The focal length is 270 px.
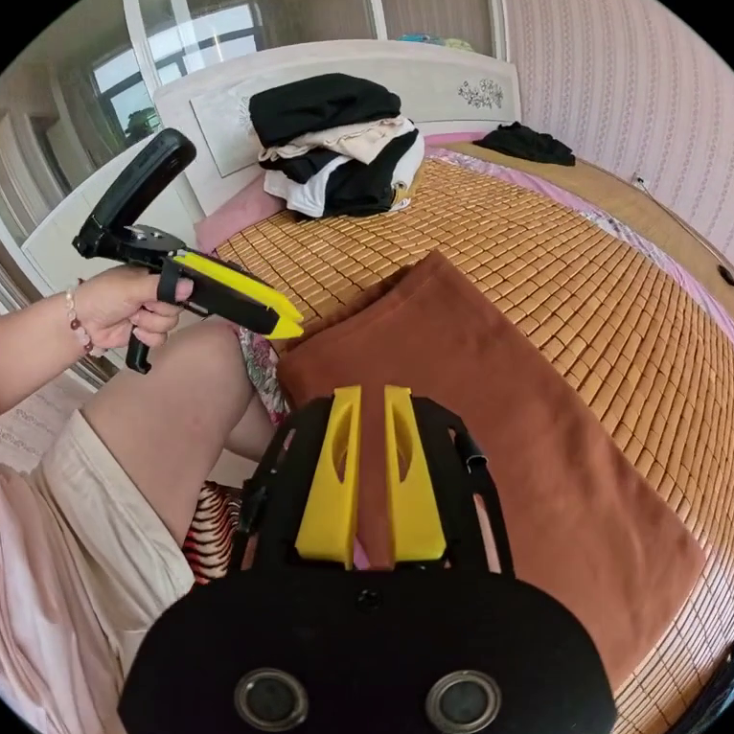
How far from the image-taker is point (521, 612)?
0.112ft

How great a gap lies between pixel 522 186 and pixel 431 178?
11.39 inches

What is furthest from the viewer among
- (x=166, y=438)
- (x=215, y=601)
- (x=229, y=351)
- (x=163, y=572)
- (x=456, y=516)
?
(x=229, y=351)

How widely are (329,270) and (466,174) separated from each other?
0.641 meters

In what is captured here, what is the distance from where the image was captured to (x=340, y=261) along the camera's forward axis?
1.579 feet

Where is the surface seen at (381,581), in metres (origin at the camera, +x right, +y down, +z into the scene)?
(0.003, 0.043, 0.044)

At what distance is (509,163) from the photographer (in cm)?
81.1

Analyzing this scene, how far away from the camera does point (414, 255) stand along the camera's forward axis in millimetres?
462

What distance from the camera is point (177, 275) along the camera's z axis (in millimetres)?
160

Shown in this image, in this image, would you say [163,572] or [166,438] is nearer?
[163,572]

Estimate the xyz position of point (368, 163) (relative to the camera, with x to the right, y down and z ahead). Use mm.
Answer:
(1, -416, 468)

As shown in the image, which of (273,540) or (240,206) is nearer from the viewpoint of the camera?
(273,540)

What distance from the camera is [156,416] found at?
10.14 inches

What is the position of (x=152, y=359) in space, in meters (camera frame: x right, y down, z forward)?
(-0.285, -0.015, 0.296)

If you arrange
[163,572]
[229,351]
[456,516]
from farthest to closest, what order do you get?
[229,351], [163,572], [456,516]

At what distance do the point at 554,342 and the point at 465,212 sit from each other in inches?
15.51

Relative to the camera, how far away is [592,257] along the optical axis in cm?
43.5

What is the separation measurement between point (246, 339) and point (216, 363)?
7.5cm

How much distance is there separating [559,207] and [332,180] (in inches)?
24.16

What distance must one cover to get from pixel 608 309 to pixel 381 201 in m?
0.490

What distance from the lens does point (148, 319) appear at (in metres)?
0.184

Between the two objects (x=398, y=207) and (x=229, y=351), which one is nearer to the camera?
(x=229, y=351)

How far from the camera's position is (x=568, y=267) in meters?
0.417
